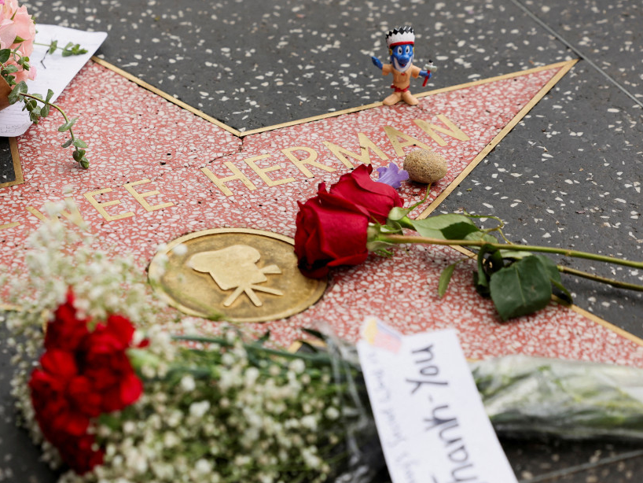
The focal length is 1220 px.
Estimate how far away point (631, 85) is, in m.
1.274
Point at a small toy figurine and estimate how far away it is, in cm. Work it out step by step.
Location: (402, 65)
Edge pixels: (401, 26), (406, 104)
Apparent size = sqrt((406 - 401)^2 + (104 - 26)^2) = 78 px
Real size ≈ 7.6 cm
Distance = focal length * real size / apparent size = 1220 * 7.6 / 78 = 118.9 cm
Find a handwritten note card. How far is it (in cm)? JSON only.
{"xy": [433, 423], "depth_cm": 88.2}
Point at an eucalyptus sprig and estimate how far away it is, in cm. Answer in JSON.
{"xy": [35, 99], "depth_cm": 112.7}
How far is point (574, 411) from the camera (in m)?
0.894
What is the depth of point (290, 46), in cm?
132.2
